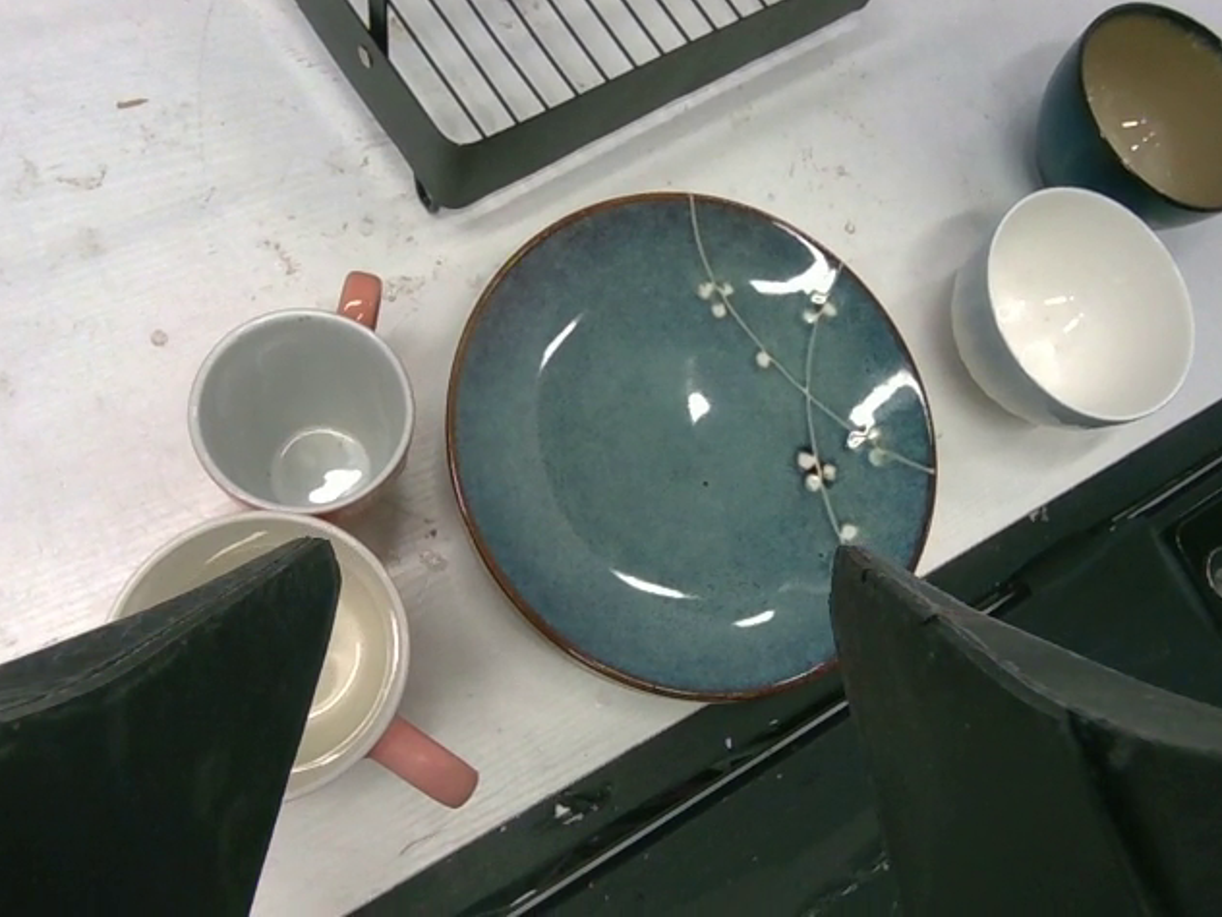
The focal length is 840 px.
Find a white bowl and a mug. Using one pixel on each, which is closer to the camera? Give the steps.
White bowl: pixel (1074, 322), depth ~ 43.5 cm
Mug: pixel (298, 403), depth ~ 32.0 cm
Depths: 32.0 < 43.5
Closer: mug
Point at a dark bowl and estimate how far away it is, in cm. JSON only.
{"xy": [1153, 124], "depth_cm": 47.6}
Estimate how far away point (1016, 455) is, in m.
0.439
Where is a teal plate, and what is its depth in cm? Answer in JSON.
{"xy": [691, 432], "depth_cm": 36.0}
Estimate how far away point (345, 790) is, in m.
0.323
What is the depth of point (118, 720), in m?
0.085
